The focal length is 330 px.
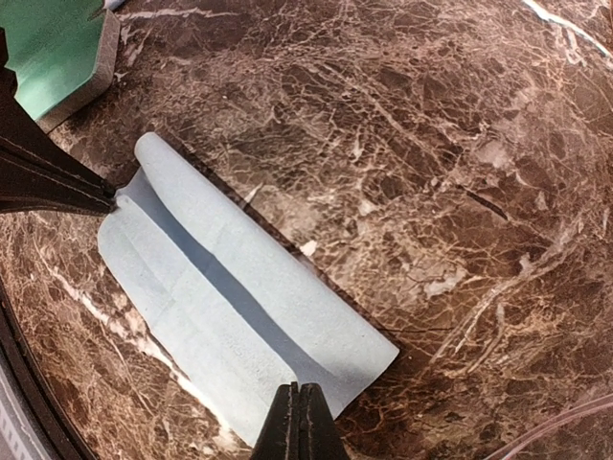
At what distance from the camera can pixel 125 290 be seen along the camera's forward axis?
137 millimetres

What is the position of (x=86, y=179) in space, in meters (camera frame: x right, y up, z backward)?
(-0.085, 0.020, -0.112)

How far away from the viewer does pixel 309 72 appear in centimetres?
12.5

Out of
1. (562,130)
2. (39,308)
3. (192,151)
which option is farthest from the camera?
(39,308)

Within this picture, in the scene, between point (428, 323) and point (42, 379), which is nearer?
point (428, 323)

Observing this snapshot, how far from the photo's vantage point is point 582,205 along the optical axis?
0.09m

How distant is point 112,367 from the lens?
136mm

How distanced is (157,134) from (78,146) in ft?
0.22

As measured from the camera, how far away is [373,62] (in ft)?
0.39

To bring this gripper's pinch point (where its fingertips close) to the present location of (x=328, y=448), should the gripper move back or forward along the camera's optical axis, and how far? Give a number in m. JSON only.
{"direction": "back", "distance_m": 0.033}

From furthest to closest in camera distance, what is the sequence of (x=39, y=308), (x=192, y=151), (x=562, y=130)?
(x=39, y=308), (x=192, y=151), (x=562, y=130)

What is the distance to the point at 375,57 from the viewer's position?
0.12 metres

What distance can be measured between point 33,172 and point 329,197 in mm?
110

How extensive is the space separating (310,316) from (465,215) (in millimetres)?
64

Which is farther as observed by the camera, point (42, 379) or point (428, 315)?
point (42, 379)

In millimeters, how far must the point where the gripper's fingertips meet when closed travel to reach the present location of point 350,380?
21

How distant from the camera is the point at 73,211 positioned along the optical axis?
4.42 inches

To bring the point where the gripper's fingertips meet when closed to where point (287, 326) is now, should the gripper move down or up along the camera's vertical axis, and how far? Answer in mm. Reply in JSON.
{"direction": "up", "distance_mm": 18}

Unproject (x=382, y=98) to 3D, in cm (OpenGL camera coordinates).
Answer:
(3.2, 5.0, -11.6)

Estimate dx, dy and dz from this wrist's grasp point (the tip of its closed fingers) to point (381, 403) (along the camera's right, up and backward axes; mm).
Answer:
(29, -9, -9)

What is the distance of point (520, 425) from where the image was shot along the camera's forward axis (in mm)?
86

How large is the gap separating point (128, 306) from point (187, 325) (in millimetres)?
36

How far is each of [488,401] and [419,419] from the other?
0.03 meters

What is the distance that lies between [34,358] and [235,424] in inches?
6.15

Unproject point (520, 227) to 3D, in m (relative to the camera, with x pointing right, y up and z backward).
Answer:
(0.077, 0.001, -0.096)

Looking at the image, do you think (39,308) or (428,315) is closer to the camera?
(428,315)

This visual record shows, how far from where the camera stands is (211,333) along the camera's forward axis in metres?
0.12
